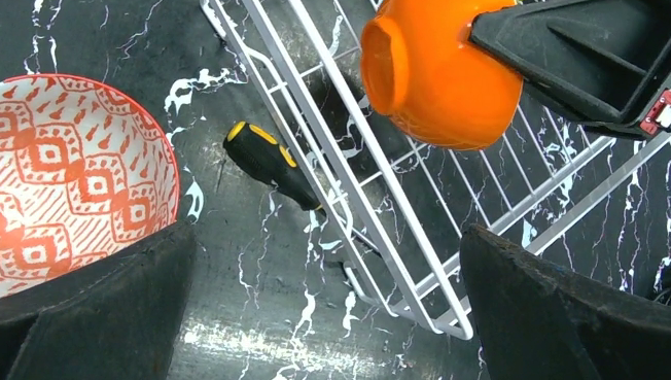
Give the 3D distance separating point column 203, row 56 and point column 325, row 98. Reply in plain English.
In the real scene, point column 203, row 56 and point column 325, row 98 are separated by 9.7 cm, point to point.
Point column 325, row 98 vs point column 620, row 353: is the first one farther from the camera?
Yes
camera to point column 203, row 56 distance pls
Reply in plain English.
The depth of point column 203, row 56 is 31.9 cm.
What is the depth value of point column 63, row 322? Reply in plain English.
In camera coordinates, point column 63, row 322 has a depth of 7.7 cm.
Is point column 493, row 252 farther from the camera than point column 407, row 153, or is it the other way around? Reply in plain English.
Of point column 493, row 252 and point column 407, row 153, the one with the larger depth is point column 407, row 153.
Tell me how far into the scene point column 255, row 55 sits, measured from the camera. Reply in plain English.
From where the picture was taken, point column 255, row 55 is about 30.8 cm away.
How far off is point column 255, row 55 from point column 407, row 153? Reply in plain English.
The estimated distance from point column 255, row 55 to point column 407, row 153 is 14.7 cm.
